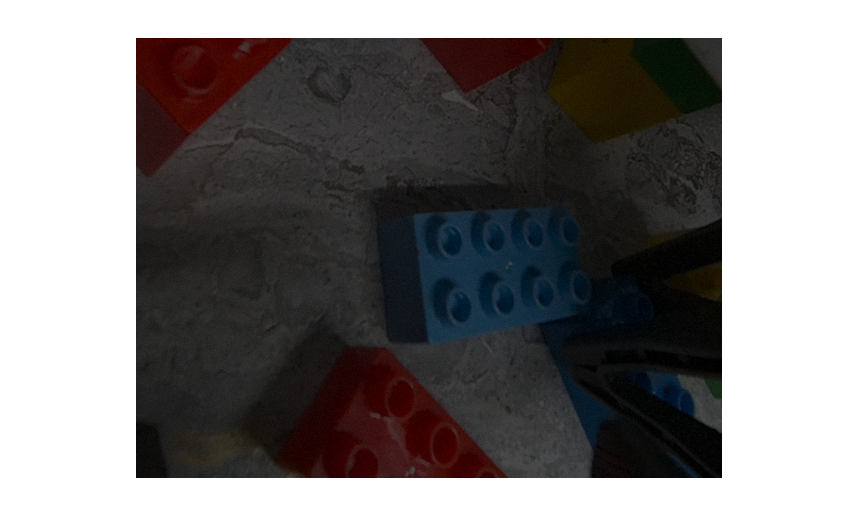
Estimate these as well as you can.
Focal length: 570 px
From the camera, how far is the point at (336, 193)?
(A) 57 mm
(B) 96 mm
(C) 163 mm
C
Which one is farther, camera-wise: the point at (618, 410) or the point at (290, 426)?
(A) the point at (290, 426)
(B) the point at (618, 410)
B
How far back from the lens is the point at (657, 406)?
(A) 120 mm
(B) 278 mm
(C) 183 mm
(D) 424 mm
C
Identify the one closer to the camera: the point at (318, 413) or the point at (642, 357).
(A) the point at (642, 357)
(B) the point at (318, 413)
B
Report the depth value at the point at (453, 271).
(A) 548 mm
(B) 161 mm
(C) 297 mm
B
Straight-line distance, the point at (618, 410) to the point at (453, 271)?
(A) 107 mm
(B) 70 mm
B
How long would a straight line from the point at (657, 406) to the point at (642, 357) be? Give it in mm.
20 mm
